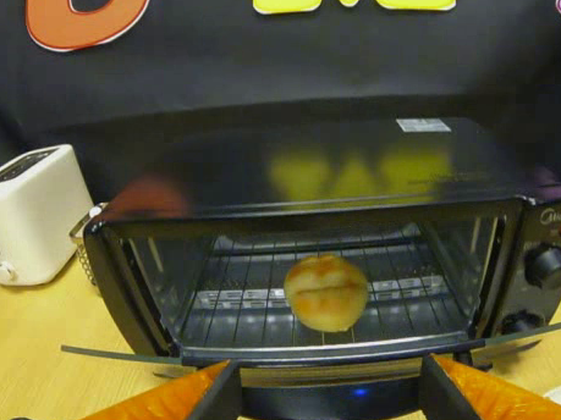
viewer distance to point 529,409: 83 millimetres
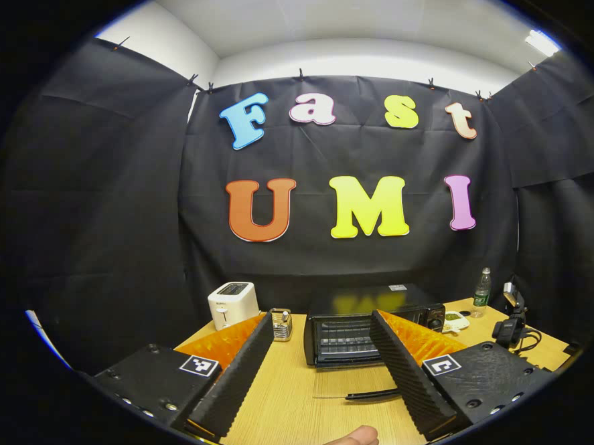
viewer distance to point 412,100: 808 millimetres
